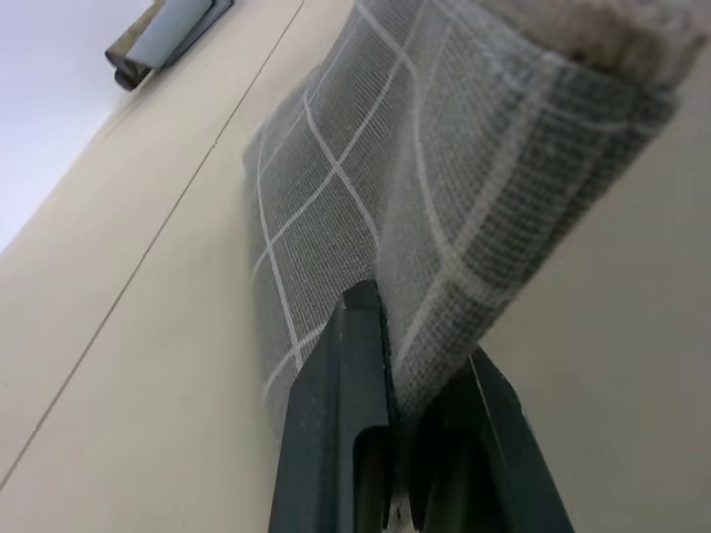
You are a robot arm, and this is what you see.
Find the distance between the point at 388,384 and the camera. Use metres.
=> 0.060 m
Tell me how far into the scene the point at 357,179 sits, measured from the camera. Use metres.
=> 0.119 m
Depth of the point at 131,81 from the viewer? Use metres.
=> 0.577 m
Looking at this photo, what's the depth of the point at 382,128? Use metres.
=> 0.114 m
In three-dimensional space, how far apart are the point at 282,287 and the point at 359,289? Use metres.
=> 0.056 m
